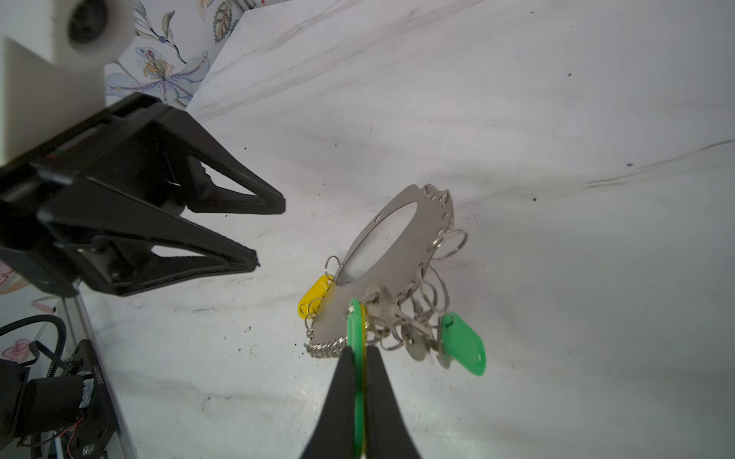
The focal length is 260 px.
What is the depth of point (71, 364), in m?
0.413
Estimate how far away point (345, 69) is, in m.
0.376
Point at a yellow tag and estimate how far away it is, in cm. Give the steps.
Pixel: (312, 298)
Opposite edges: (299, 316), (330, 280)
Size in the image = √((330 - 299)² + (316 - 280)²) = 48 px
Actual size ≈ 4.8 cm
Distance = focal length · actual size / size in the image = 260 · 4.8 / 48 = 26.0 cm
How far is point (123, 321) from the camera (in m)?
0.418
